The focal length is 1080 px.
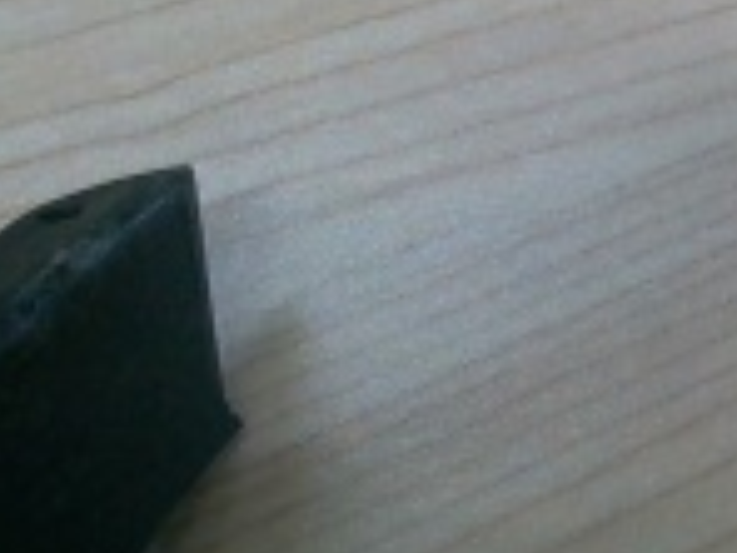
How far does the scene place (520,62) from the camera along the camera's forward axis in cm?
11.1

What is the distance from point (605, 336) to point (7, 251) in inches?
1.97

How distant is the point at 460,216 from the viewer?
0.351ft

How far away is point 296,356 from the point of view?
10.6 centimetres

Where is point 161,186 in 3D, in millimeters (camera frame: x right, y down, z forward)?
(-14, -7, 84)

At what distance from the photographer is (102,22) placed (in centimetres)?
12.3

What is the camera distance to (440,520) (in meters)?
0.098

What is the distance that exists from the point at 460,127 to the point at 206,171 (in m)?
0.026

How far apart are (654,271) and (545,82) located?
24 mm

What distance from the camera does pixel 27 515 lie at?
72mm

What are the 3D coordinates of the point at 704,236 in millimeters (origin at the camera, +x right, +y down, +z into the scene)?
(32, -4, 101)

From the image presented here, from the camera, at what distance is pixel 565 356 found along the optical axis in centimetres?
10.0

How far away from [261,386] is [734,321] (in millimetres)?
44

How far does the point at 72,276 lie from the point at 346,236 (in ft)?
0.124

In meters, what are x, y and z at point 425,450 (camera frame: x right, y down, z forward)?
(0.006, 0.016, 0.100)

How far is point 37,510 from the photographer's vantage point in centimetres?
7.3

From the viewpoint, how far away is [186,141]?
116 millimetres
